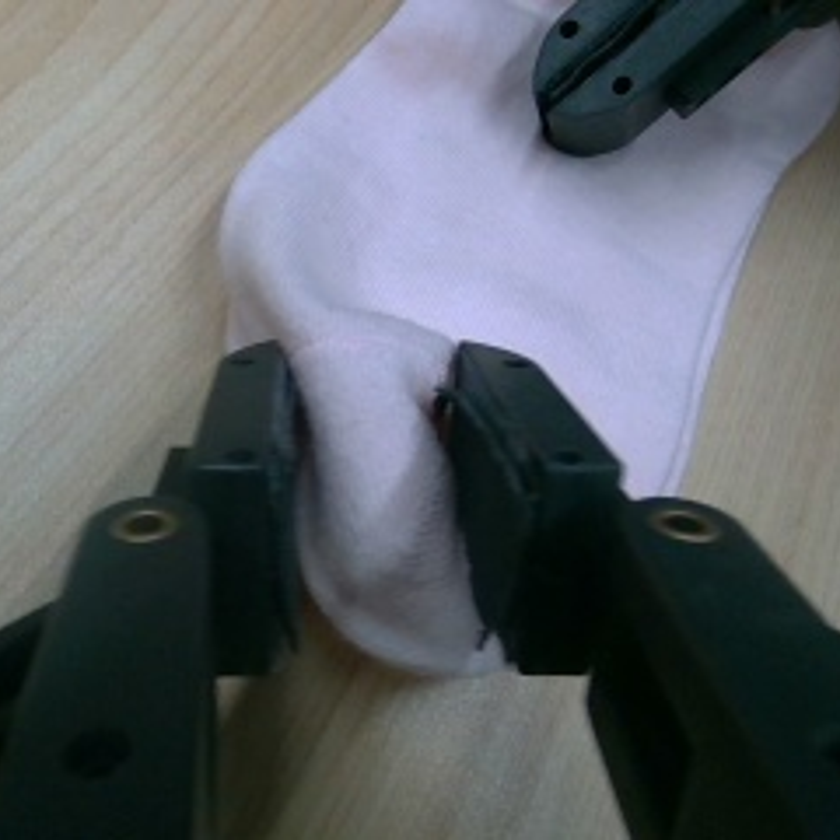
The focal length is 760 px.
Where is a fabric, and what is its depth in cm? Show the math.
Pixel: (425, 236)
Edges: (236, 188), (701, 383)
Apparent size = √((701 - 236)² + (383 - 188)²) = 504 px
Actual size ≈ 8.4 cm
Depth = focal length · actual size / apparent size = 760 · 8.4 / 504 = 12.7 cm
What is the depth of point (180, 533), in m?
0.070
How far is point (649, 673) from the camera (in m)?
0.065
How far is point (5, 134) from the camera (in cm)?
12.5
